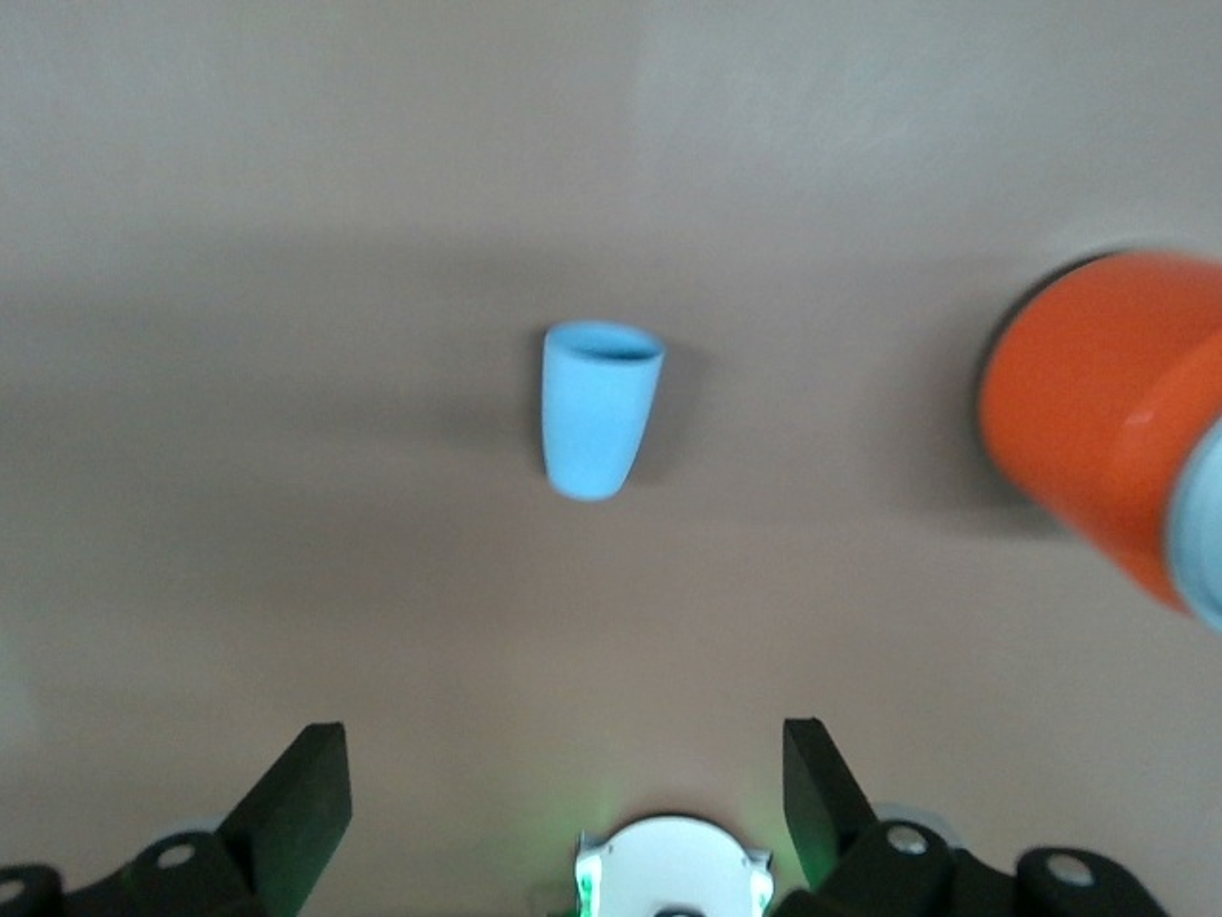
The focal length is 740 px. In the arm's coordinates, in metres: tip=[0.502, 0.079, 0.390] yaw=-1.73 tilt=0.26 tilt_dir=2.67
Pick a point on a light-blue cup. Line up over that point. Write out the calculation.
Light-blue cup: pixel (600, 363)
Spot straight below the gripper: (634, 375)
Gap right in the image ≈ -0.021 m
Gap up in the image ≈ 0.008 m
Image right, in the arm's axes = (cos(yaw), sin(yaw)) = (cos(-1.73), sin(-1.73)) = (-0.159, -0.987)
Image up, in the arm's axes = (-sin(yaw), cos(yaw)) = (0.987, -0.159)
Move = gap right × image right + gap up × image up = -0.021 × (-0.159, -0.987) + 0.008 × (0.987, -0.159) = (0.011, 0.019) m
New position = tip + move = (0.502, 0.079) + (0.011, 0.019) = (0.513, 0.098) m
Length of the move = √(0.011² + 0.019²) = 0.022 m
Lined up before the move (within 0.02 m)? 0.022 ≥ 0.02, so no
